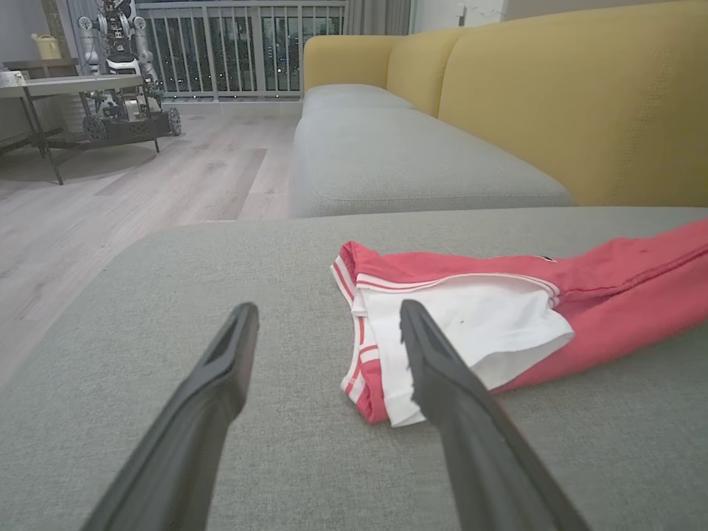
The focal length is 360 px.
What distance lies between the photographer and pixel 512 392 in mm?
244

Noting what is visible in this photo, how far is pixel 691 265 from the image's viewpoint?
0.905 feet

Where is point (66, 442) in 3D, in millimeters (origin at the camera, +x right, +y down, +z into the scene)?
(-177, 109, 200)

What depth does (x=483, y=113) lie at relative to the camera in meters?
1.24

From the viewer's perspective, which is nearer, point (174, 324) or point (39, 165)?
point (174, 324)

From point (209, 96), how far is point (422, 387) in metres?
4.42

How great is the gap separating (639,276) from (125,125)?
9.955 feet

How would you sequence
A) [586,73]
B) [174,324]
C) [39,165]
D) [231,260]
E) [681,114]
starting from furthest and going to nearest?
[39,165]
[586,73]
[681,114]
[231,260]
[174,324]

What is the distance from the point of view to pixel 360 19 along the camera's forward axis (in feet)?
11.19

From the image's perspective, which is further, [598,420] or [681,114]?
[681,114]

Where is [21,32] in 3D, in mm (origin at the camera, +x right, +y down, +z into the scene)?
(-2419, -1720, 2396)

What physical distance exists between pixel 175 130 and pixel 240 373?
321.4cm

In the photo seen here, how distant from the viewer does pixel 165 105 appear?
2.85m

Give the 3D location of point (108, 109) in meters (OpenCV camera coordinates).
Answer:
(-1.813, -1.159, 2.536)

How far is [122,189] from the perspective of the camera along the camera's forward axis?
5.494ft

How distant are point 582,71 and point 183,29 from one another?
12.944 feet

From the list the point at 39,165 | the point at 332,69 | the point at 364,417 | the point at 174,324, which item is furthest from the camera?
the point at 332,69

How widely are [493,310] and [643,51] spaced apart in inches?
27.60

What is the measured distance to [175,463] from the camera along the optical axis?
5.5cm

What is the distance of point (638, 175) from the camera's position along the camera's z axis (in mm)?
714

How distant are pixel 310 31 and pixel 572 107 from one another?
350.9 cm

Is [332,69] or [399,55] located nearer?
[399,55]

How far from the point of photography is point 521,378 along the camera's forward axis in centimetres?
24.3
